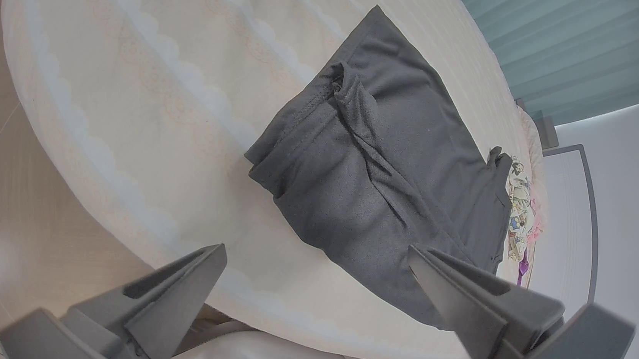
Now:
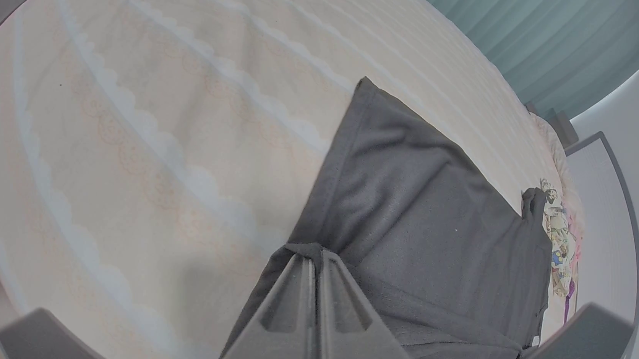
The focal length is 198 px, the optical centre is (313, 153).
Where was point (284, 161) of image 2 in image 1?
[317, 35]
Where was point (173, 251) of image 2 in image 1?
[241, 60]
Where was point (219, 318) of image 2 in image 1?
[264, 109]
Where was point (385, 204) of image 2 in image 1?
[379, 81]
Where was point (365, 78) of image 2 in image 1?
[376, 6]
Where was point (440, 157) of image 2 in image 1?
[422, 76]
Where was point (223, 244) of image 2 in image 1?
[275, 65]
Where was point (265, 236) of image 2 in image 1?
[302, 69]
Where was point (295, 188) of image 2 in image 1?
[323, 51]
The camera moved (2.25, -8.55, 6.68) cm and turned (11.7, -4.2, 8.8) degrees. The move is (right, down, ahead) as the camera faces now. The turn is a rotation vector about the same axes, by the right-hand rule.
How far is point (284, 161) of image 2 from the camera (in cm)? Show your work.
In image 1: (317, 35)
Lens distortion: too large to triangulate
Depth by eye ≈ 13.4 cm
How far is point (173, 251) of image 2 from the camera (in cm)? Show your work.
In image 1: (241, 60)
Lens distortion: too large to triangulate
Depth by eye ≈ 8.6 cm
